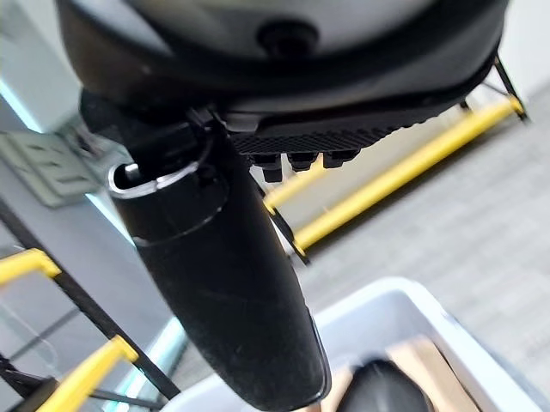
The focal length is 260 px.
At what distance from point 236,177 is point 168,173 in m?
0.017

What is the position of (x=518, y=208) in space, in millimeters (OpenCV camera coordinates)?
(1014, -21, 1064)

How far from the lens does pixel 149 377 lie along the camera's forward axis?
2.777 feet

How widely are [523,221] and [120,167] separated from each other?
1370 millimetres

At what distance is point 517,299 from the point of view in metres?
0.761

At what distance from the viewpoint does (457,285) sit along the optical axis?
928 millimetres

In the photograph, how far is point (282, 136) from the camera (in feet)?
0.219

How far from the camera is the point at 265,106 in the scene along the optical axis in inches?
2.17

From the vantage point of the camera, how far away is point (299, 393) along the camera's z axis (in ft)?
0.279

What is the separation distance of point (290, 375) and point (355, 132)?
7.6 centimetres

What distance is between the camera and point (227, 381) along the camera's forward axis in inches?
3.34

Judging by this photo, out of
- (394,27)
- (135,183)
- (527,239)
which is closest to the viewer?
(394,27)

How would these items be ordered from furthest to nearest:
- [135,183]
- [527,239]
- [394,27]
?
[527,239] > [135,183] > [394,27]

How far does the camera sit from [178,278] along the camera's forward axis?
2.70 inches

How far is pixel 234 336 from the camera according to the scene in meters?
0.076

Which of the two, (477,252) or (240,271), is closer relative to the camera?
(240,271)

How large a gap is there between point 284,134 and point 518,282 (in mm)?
1084

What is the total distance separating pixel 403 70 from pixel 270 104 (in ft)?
0.084

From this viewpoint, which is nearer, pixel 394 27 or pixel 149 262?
pixel 394 27

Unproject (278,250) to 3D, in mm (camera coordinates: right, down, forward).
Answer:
(1, 12, 81)

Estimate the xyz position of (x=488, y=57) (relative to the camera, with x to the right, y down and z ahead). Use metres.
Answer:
(0.041, -0.030, 0.049)

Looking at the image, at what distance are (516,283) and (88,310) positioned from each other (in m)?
1.346
